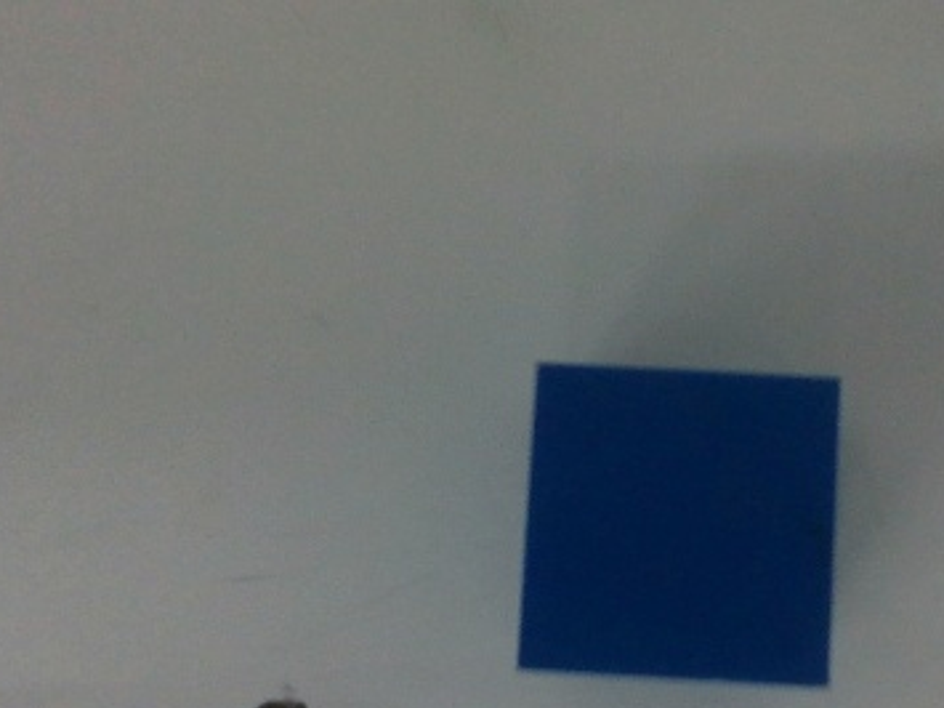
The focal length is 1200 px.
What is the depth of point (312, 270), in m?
0.245
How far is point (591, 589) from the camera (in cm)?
18.8
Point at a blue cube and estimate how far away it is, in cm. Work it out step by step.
Position in the image: (679, 523)
Edges: (672, 676), (689, 370)
Span in pixels = sqrt((689 - 672)^2 + (676 - 370)^2) = 306 px
Actual span: about 4.8 cm
Depth = focal length * actual span / span in pixels = 1200 * 4.8 / 306 = 18.8 cm
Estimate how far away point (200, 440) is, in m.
0.245
